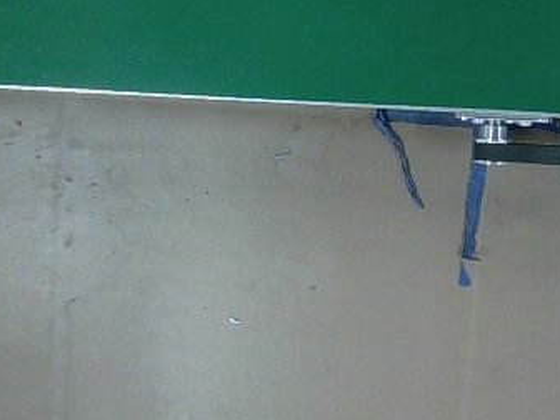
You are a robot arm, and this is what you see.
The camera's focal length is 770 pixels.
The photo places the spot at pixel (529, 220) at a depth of 45.2 centimetres.
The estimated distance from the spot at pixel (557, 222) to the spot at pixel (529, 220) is 1.7 centimetres.
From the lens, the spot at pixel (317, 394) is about 48.4 centimetres away.
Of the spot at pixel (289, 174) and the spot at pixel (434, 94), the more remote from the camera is the spot at pixel (289, 174).
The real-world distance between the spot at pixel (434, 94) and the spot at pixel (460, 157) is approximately 8.2 centimetres.
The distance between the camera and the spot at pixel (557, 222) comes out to 45.0 centimetres.
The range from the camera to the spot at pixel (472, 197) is 45.6 centimetres.
